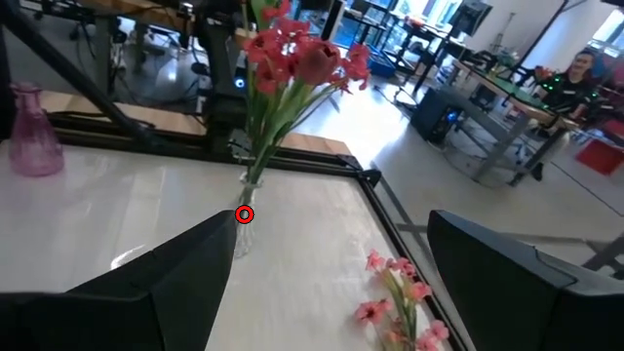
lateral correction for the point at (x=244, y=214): left
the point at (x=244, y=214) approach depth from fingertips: 331 mm
